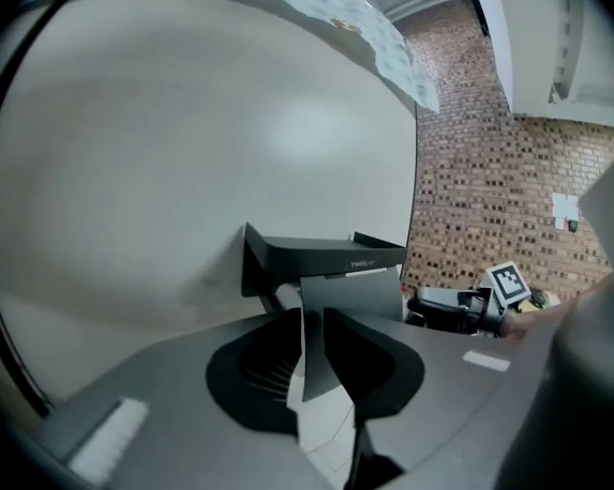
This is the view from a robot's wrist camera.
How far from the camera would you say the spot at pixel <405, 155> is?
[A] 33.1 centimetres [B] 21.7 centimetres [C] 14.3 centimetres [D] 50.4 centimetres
A

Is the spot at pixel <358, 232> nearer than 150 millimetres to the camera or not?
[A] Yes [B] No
B

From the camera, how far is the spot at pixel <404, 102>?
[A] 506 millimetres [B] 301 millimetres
B

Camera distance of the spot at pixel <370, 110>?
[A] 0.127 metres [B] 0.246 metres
B

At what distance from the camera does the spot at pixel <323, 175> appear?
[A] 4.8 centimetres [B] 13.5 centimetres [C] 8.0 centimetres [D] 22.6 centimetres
D

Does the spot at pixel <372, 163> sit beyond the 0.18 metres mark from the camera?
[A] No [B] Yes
B

